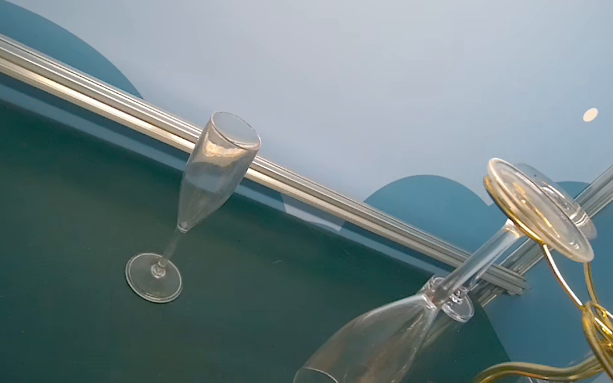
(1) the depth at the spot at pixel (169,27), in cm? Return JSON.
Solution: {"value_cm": 56.2}
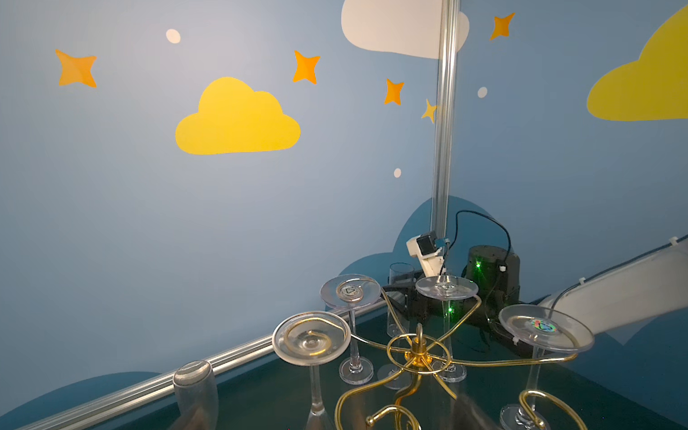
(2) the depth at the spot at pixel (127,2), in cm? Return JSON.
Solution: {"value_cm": 47.8}
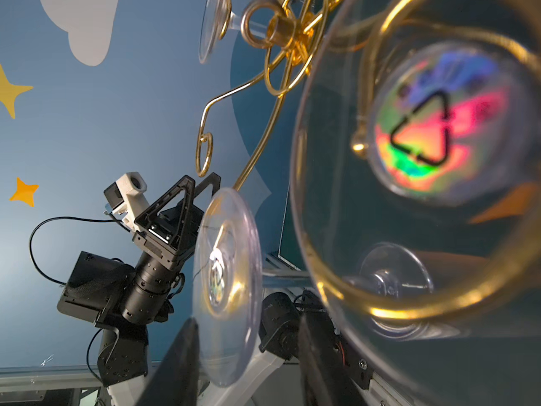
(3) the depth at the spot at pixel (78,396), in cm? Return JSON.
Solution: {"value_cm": 78.1}
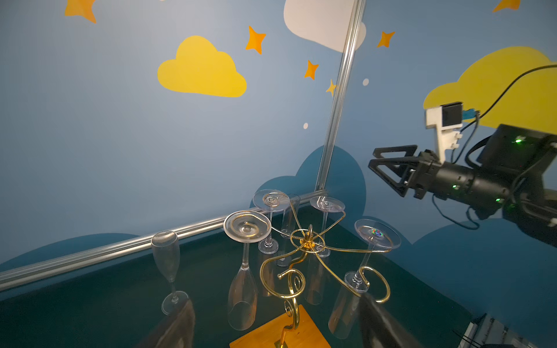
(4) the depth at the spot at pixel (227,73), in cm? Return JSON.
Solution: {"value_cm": 58.0}
